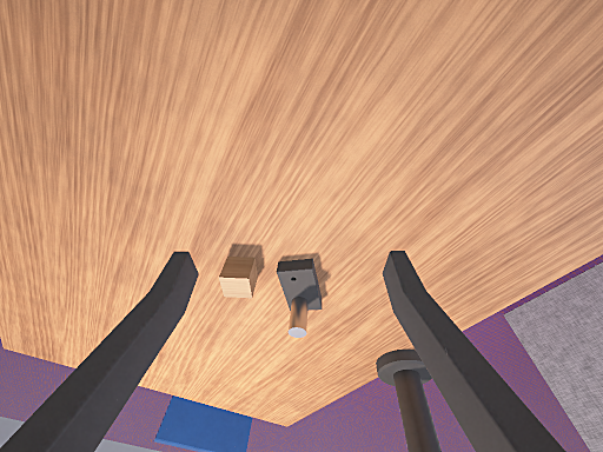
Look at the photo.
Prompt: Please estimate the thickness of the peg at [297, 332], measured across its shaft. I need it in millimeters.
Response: ~21 millimetres.

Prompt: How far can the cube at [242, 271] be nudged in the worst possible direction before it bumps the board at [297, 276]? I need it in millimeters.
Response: ~28 millimetres.

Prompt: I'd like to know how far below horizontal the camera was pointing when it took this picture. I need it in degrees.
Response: ~53 degrees.

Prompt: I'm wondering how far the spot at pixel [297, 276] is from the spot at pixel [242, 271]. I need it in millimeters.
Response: ~64 millimetres.

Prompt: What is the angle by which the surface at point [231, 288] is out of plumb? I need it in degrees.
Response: ~90 degrees.

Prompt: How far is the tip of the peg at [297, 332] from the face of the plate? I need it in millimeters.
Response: ~42 millimetres.

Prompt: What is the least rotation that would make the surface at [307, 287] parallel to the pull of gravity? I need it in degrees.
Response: ~90 degrees.

